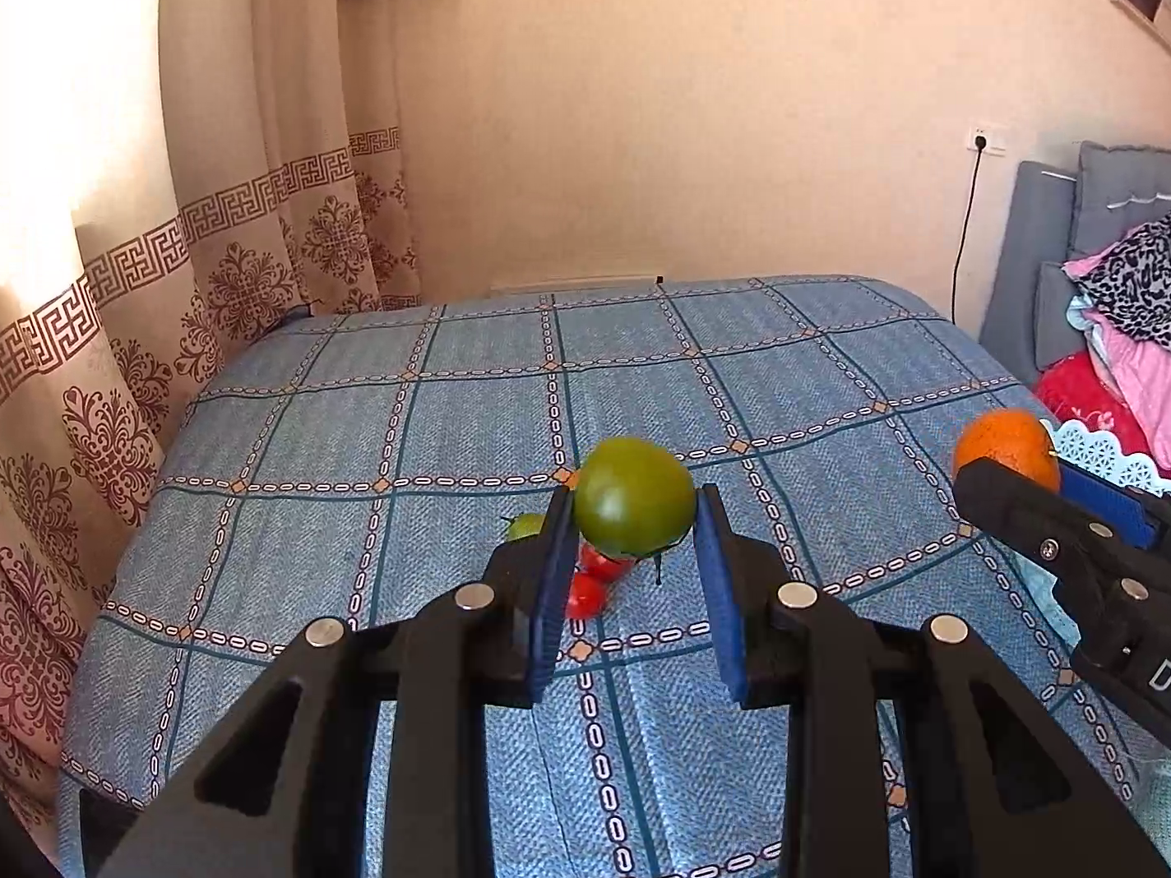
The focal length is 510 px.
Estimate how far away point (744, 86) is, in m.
0.999
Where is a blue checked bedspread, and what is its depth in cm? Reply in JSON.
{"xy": [345, 472], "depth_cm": 31.7}
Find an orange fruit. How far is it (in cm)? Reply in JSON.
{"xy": [1012, 438], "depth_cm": 11.4}
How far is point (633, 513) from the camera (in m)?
0.109
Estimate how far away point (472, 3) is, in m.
0.826
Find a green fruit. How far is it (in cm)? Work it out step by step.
Position in the image: (633, 501)
Edge pixels: (575, 497), (695, 497)
Size in pixels = 695 - 575 = 120 px
Actual size ≈ 2.8 cm
Distance = focal length × actual size / size in pixels = 510 × 2.8 / 120 = 11.9 cm
